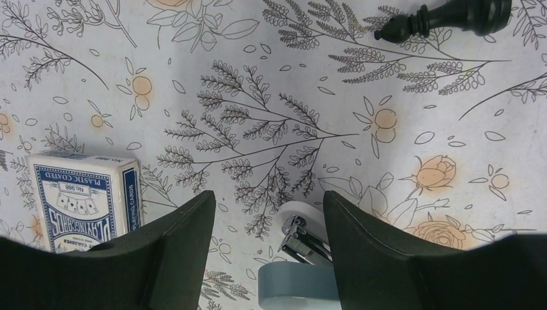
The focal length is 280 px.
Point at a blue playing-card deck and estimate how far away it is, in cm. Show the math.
Location: (86, 185)
Edges: (37, 203), (139, 195)
Span in the image = sqrt((139 - 37)**2 + (203 - 195)**2) = 102 px
Actual span ~ 6.7 cm
Depth = focal length * actual span / span in the image = 280 * 6.7 / 102 = 18.4 cm
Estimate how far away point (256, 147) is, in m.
0.159
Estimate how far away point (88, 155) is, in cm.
17.4
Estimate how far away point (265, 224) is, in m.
0.170
